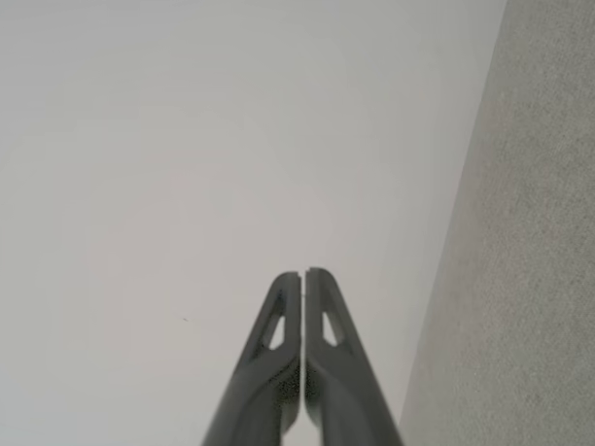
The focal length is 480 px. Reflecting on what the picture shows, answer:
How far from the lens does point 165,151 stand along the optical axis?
577mm

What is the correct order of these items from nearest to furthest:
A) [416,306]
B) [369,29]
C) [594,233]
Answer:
[594,233], [369,29], [416,306]

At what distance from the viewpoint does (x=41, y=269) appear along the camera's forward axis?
0.642m

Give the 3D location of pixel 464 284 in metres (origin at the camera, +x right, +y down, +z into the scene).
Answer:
(0.146, 0.054, 0.426)

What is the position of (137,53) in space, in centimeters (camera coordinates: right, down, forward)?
(-17.7, -18.6, 51.8)

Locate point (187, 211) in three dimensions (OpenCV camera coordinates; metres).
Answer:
(-0.144, -0.015, 0.621)

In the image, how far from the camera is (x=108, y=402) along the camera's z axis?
0.786 meters

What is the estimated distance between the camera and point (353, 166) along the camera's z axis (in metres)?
0.608

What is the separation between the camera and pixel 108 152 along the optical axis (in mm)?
571

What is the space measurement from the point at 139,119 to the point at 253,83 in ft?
0.458

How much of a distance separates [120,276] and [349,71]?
41.0cm

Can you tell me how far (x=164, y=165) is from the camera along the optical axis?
0.587m

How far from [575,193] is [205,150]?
43.0 cm

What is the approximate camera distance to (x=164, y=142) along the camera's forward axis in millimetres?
571

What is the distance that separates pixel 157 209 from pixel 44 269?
0.598ft

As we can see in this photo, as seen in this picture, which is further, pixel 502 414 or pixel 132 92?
pixel 132 92

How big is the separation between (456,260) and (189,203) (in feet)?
1.104

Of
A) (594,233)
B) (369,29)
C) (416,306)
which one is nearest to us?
(594,233)

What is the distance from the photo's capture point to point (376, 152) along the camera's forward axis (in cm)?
59.8

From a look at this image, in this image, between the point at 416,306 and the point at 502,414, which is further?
the point at 416,306

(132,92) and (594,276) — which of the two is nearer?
(594,276)

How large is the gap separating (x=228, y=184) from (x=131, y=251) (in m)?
0.164

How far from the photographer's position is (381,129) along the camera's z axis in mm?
583
